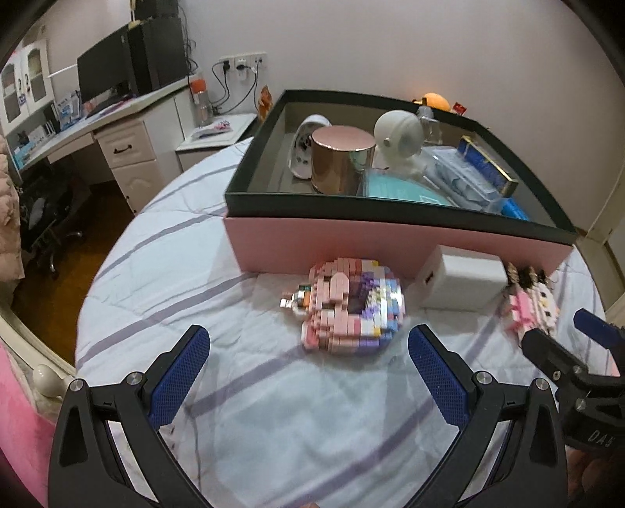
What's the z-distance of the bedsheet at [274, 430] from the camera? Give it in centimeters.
It's roughly 9 centimetres from the lens.
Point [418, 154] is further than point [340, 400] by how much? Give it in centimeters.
Around 8 centimetres deeper.
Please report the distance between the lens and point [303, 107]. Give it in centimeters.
Point [303, 107] sits about 26 centimetres away.
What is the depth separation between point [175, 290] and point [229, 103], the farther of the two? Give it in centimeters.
Looks like 92 centimetres.
